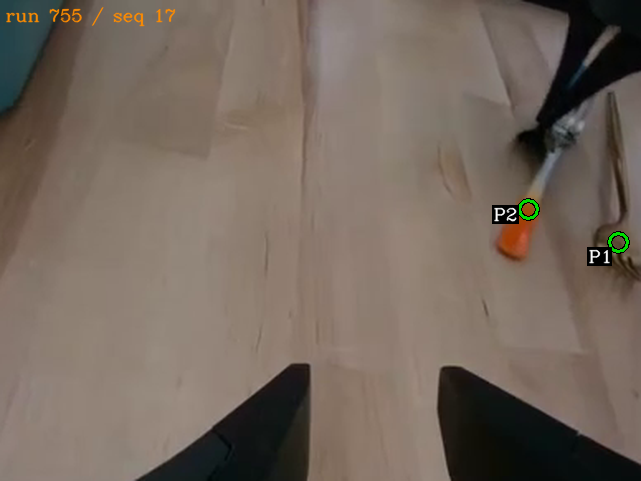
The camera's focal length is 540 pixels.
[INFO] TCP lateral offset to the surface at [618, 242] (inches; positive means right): +5.7
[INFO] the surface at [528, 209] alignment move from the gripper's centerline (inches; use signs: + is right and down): [+3.7, -0.2]
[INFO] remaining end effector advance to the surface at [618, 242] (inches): 7.5
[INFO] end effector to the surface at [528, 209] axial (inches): 7.5
